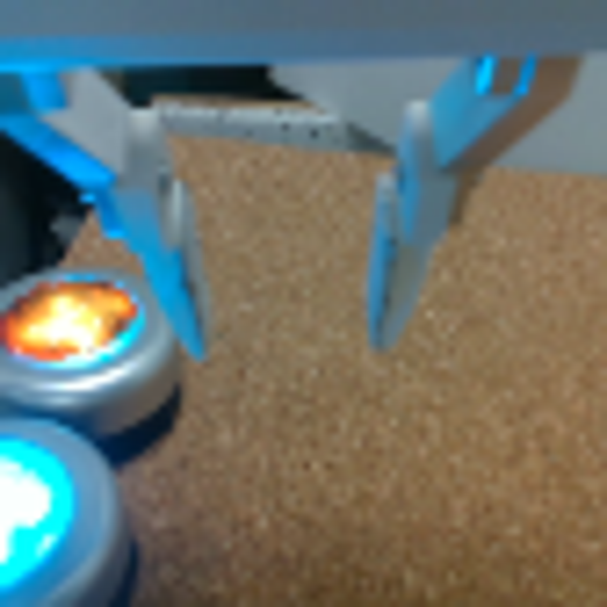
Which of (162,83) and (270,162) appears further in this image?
(162,83)

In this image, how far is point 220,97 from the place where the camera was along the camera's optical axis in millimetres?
1206

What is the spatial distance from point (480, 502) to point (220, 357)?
11.1cm

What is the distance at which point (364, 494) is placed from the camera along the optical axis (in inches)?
9.91

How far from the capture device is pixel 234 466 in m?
0.258

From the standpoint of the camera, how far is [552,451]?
270 mm

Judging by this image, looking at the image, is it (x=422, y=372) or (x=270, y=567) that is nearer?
(x=270, y=567)

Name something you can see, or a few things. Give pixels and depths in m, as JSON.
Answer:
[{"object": "blue light", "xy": [39, 509], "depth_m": 0.192}, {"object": "dome glowing orange-red", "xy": [75, 336], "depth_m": 0.243}]

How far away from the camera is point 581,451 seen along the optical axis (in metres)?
0.271

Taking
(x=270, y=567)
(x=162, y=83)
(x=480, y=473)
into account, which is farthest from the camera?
(x=162, y=83)

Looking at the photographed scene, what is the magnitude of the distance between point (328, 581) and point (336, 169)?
0.810ft

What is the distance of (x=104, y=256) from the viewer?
34.4 centimetres

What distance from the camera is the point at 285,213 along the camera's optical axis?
380 mm

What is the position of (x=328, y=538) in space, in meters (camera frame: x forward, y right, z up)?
(0.238, 0.006, -0.073)

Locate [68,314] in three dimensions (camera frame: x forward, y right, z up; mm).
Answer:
(249, -79, -3)

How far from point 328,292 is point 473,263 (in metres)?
0.073

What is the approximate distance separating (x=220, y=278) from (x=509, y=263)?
0.135 meters

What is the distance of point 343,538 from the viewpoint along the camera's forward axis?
9.39 inches
